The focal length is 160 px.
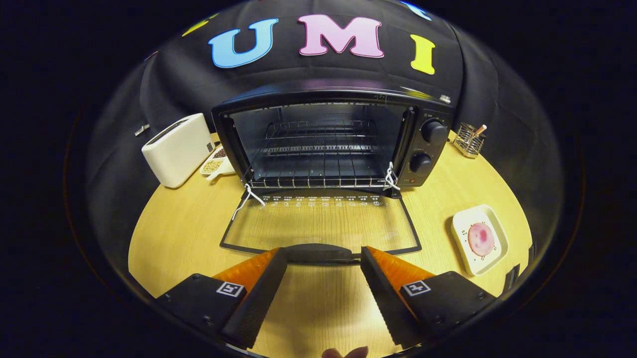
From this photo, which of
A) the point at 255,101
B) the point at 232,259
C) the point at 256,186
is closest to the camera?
the point at 255,101

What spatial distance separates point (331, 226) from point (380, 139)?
0.656 ft

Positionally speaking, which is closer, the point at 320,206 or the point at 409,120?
the point at 409,120

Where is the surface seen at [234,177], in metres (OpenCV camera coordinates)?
(-0.201, -0.022, 0.332)

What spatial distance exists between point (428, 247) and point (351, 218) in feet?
0.473

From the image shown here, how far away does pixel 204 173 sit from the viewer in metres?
0.326

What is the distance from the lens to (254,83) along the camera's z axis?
52.3cm

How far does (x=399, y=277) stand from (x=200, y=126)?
0.529 meters

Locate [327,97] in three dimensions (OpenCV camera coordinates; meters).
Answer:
(0.004, -0.110, 0.154)

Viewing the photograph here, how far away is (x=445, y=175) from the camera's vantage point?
0.324m

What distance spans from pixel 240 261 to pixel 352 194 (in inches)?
8.84

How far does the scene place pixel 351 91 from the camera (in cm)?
14.7

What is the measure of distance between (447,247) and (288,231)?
0.268m

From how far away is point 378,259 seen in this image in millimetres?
113

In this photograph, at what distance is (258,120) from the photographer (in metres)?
0.272

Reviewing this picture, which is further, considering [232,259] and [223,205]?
[223,205]

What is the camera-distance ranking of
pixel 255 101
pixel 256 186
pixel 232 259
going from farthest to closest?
pixel 256 186, pixel 232 259, pixel 255 101

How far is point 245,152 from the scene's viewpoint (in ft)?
0.773

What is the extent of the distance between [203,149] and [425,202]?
57.7cm

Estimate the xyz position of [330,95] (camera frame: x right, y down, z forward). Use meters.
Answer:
(0.007, -0.112, 0.152)

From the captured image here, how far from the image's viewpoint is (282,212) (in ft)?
0.855

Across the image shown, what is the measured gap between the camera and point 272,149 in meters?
0.332
